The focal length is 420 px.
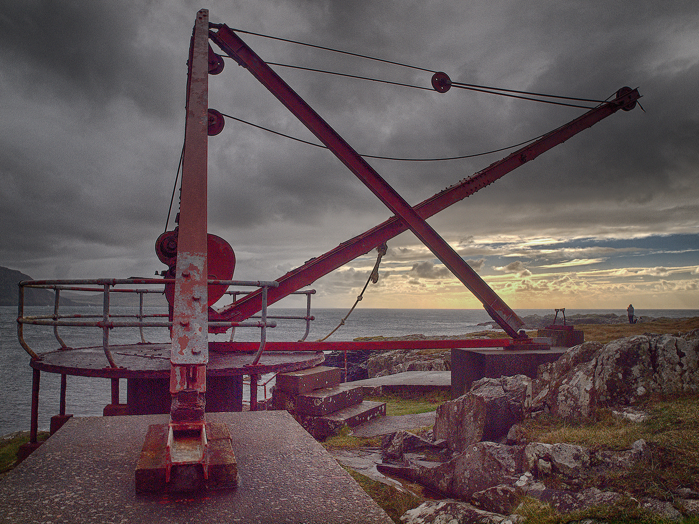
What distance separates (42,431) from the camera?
7.36 metres

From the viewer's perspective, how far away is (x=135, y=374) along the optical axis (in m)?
4.34

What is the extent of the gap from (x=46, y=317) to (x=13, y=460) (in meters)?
4.57

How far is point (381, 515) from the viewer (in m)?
1.92

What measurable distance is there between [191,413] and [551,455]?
2.61m

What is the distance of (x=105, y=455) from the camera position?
103 inches

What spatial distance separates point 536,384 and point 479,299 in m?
3.11

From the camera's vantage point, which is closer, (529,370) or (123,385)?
(529,370)

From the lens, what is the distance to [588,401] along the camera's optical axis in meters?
4.08

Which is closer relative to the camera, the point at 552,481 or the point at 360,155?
the point at 552,481

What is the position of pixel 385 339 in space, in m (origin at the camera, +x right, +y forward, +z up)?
(3.57, 41.78, -7.72)

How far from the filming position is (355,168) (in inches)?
275

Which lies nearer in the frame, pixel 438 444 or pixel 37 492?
pixel 37 492

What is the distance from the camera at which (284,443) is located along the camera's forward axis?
9.48 ft

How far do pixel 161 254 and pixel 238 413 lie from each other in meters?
2.71

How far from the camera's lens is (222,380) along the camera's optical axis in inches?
199

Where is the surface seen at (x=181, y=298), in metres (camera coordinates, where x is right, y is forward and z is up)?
(-1.11, 2.76, -0.24)

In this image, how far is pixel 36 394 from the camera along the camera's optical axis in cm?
511

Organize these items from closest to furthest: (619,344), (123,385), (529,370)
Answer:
(619,344) → (529,370) → (123,385)

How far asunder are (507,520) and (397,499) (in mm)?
1132

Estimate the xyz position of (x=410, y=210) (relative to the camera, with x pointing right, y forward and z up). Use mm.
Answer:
(1065, 7266, 891)

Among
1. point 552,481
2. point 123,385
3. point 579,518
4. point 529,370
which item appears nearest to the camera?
point 579,518

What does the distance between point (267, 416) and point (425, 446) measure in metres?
2.29
